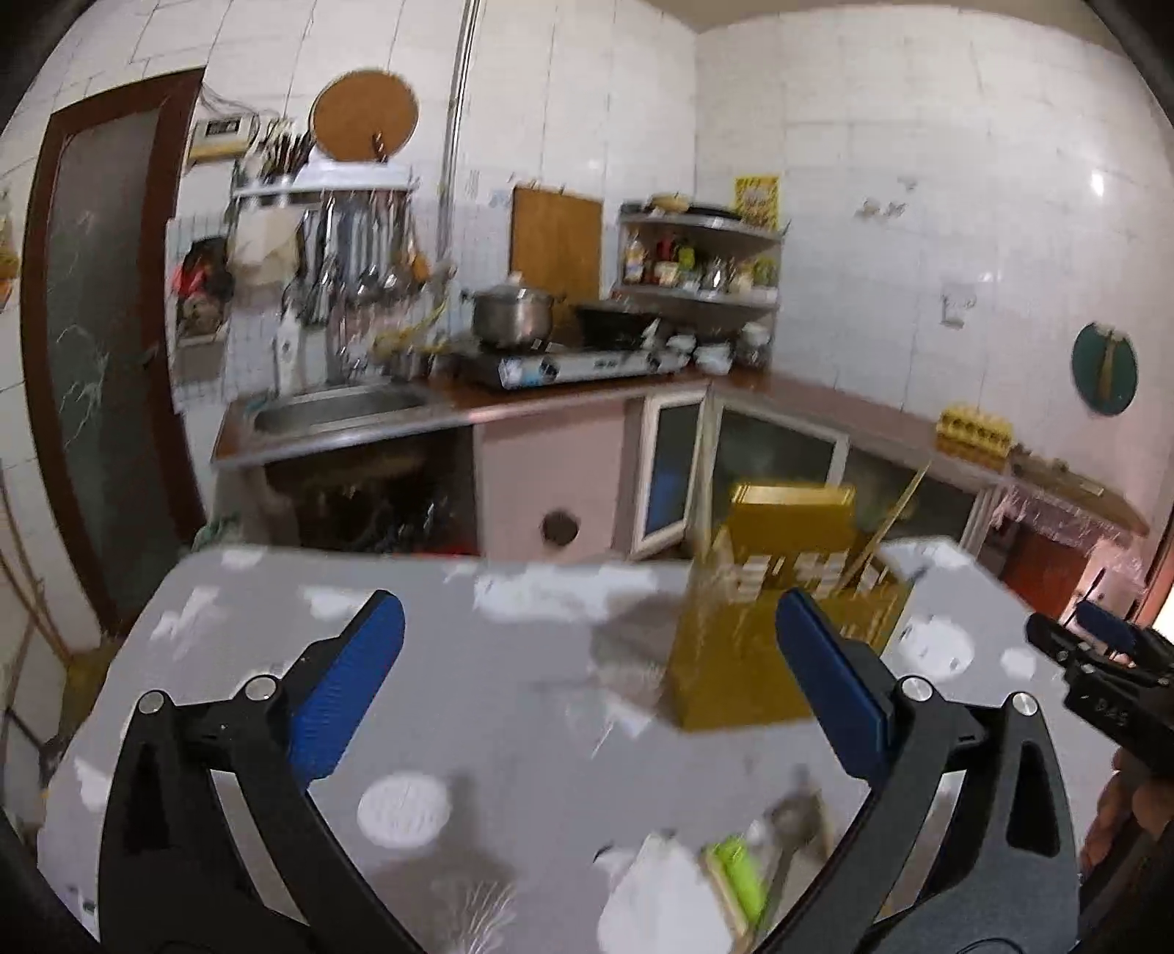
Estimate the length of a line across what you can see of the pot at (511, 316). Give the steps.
True size: about 22.9 cm
Opposite edges: (473, 314), (552, 316)
Apparent size = sqrt((552 - 473)^2 + (316 - 314)^2) = 79 px
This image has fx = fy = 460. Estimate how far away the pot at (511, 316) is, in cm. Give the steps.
Distance from the camera = focal length * true size / apparent size = 460 * 22.9 / 79 = 133.3 cm
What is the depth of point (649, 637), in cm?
38.1
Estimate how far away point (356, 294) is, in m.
1.14
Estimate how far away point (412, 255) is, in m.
1.25
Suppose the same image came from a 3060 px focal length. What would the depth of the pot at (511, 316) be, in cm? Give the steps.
Distance from the camera = focal length * true size / apparent size = 3060 * 22.9 / 79 = 887.0 cm
